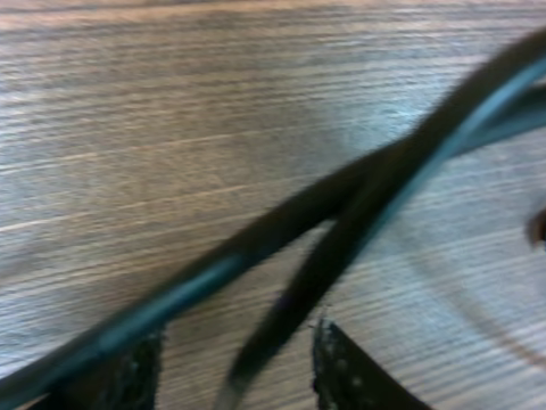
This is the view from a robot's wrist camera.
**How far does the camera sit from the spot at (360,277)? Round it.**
5 inches

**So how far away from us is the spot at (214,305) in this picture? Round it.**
4 inches

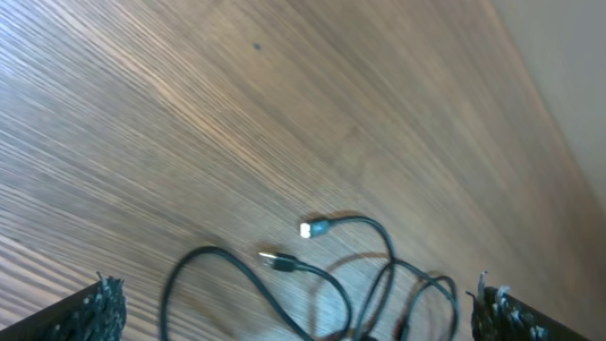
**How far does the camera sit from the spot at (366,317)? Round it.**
15 inches

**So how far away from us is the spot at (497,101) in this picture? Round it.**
20 inches

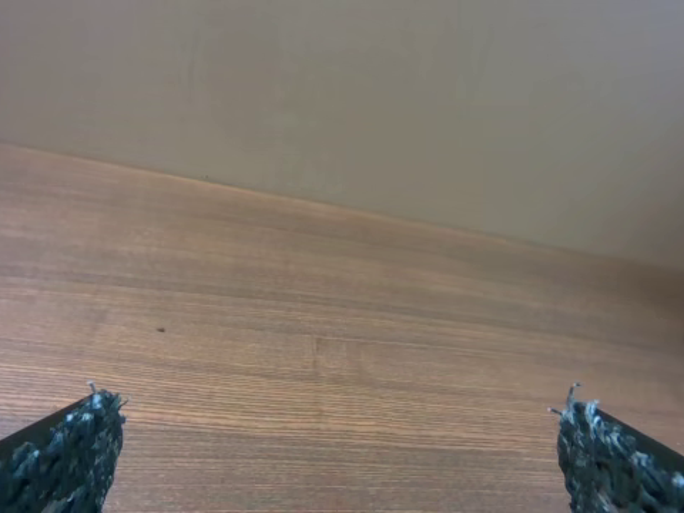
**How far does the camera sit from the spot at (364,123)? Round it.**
23 inches

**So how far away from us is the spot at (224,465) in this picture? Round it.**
11 inches

